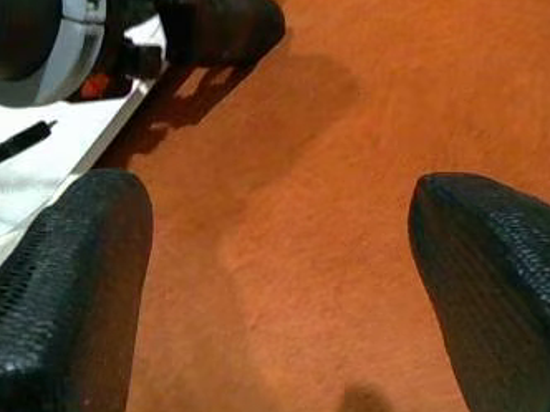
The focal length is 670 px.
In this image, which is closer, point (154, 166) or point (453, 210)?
point (453, 210)

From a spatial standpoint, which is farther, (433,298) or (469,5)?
(469,5)

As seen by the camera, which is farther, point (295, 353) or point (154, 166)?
point (154, 166)

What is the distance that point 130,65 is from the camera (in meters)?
0.227

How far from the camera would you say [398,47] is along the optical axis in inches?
9.66

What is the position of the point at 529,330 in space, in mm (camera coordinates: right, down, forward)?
(25, 12, 69)

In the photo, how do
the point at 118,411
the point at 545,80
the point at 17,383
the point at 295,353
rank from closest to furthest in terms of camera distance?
the point at 17,383 → the point at 118,411 → the point at 295,353 → the point at 545,80

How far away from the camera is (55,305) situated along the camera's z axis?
0.065 m

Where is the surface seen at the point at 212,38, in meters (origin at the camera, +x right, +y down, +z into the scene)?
(-0.023, -0.061, 0.241)

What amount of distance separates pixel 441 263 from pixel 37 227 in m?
0.053

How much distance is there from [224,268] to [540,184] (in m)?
0.102

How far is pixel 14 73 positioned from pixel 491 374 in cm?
16.5

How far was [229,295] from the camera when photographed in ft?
0.689

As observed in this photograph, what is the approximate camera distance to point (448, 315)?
9.2 centimetres

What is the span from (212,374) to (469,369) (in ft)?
0.423

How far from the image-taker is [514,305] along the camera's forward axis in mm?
72

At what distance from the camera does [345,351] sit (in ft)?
0.630

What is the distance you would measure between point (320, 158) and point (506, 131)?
0.060 m

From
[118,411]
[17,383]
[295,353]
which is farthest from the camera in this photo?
[295,353]

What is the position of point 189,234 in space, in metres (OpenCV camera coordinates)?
(-0.029, 0.009, 0.226)

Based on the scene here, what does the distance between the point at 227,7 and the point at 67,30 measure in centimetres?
7.2

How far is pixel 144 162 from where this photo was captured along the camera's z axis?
0.251 metres

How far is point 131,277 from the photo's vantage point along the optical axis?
3.43 inches
